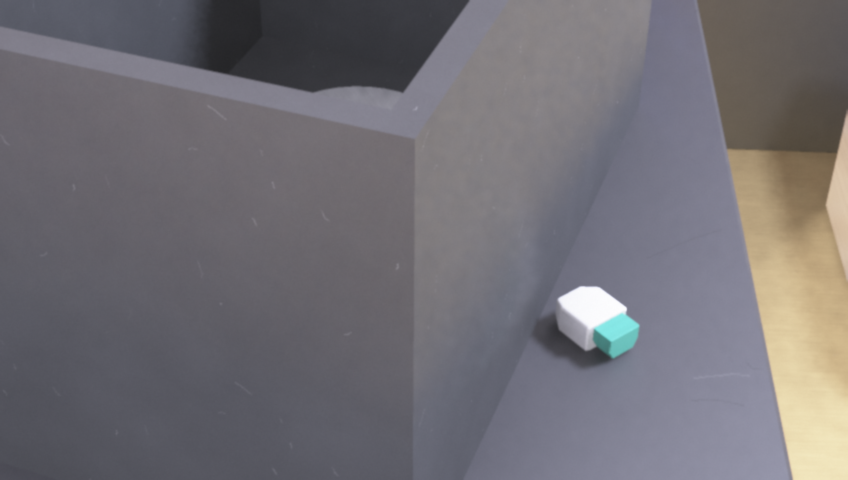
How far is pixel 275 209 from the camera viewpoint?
1.231 ft

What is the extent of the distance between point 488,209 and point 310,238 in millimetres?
75

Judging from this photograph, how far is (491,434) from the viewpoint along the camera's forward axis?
50.3 cm

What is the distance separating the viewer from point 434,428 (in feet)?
1.411

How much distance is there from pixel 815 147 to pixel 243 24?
1642 millimetres

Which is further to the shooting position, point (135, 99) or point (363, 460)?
point (363, 460)

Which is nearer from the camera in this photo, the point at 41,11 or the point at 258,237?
the point at 258,237

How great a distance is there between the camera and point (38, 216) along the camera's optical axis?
41.0cm

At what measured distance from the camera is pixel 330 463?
1.404 feet

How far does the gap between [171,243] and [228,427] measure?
0.069 m

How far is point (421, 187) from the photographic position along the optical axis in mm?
360

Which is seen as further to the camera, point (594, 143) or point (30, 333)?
point (594, 143)

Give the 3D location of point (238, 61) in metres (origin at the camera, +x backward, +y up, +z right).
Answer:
(-0.694, 0.086, -0.090)

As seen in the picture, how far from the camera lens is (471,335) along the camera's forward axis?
1.473 ft

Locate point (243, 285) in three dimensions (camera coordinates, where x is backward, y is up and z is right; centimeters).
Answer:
(-39.6, -1.3, -5.0)

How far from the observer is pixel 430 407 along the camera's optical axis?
42.0 cm

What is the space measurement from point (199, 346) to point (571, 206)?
196 mm
